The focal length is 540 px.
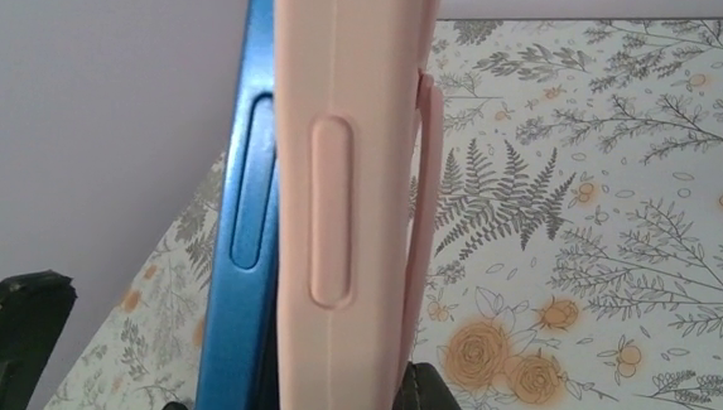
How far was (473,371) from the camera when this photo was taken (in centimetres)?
32.7

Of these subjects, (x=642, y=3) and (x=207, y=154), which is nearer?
(x=642, y=3)

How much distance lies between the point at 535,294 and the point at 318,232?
0.298 metres

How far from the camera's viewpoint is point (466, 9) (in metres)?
0.519

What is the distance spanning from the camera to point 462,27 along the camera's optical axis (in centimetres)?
51.3

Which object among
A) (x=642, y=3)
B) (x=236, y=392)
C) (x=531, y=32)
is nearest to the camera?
(x=236, y=392)

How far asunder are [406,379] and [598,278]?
0.258m

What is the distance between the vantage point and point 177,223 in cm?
67.6

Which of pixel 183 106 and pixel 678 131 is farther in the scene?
pixel 183 106

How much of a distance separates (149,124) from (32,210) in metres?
0.169

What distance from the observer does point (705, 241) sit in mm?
280

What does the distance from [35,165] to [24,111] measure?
0.063 m

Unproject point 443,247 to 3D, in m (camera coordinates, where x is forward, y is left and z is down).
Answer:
(0.390, -0.059, 0.031)

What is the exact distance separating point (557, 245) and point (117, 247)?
1.885 ft

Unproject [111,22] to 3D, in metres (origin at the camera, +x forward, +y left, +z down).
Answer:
(0.635, 0.294, -0.215)

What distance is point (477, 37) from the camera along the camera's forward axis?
1.615 ft

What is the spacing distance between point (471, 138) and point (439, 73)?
3.87 inches

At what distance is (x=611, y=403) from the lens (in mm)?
270

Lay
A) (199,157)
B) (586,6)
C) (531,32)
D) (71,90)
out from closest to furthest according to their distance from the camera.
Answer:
(586,6)
(531,32)
(71,90)
(199,157)

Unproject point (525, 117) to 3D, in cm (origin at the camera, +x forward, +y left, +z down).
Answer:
(40.5, -12.3, -6.5)

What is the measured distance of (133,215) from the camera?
70.6 cm

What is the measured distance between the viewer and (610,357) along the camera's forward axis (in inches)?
11.10

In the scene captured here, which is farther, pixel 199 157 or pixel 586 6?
pixel 199 157
